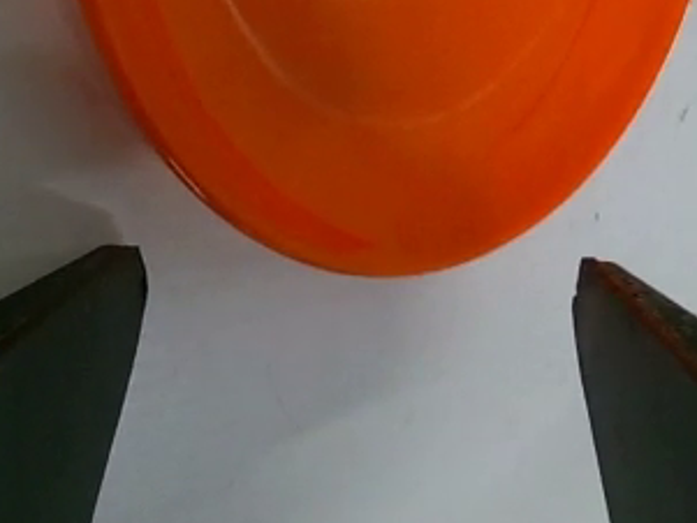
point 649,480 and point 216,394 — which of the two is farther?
point 216,394

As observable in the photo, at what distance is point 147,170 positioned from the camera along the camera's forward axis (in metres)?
0.15

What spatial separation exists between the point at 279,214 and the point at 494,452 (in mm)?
116

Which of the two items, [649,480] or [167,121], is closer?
[649,480]

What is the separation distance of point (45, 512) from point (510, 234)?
107 millimetres

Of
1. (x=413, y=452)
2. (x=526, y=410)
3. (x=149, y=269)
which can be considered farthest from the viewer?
(x=526, y=410)

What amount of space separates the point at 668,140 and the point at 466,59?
0.09 metres

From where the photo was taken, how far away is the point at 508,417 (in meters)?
0.24

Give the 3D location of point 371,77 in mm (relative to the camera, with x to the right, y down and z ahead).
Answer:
(4, -34, 168)

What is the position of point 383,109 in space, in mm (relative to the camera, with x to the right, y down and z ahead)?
(7, -29, 172)

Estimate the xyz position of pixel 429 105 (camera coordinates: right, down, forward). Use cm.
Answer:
(1.6, -3.1, 17.9)

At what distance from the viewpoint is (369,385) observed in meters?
0.20

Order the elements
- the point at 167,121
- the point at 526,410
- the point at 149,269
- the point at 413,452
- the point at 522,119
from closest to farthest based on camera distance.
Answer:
the point at 167,121, the point at 149,269, the point at 522,119, the point at 413,452, the point at 526,410

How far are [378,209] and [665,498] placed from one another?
0.09 metres

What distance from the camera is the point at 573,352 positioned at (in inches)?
9.84

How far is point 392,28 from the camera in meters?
0.17

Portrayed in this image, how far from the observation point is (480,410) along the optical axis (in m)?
0.23

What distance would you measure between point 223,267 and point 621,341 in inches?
3.03

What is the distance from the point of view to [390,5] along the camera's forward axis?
165 mm

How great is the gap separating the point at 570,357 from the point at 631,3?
9.9 cm

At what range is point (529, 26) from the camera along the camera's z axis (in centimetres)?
18.9

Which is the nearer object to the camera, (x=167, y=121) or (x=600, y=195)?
(x=167, y=121)

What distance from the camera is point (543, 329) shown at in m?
0.24
